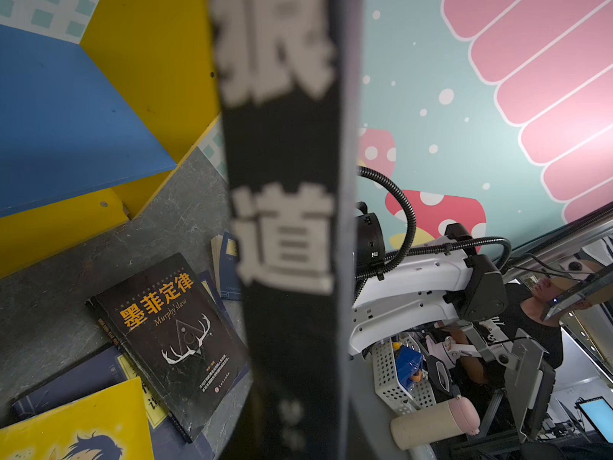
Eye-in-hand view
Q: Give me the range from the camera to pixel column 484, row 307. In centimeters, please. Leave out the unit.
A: 37.3
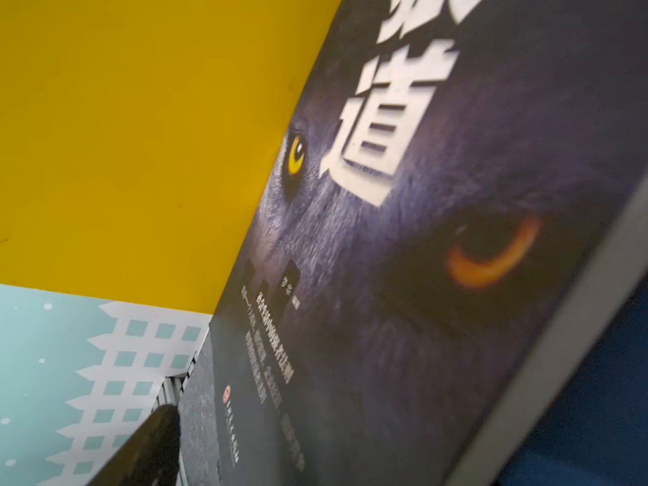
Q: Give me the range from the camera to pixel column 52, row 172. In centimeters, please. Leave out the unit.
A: 12.4
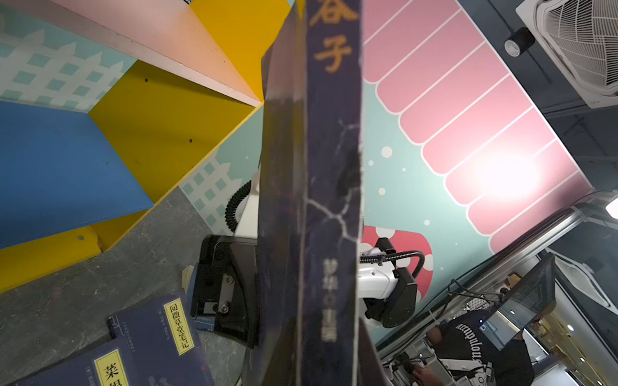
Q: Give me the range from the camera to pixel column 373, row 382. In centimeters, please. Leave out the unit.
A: 6.7
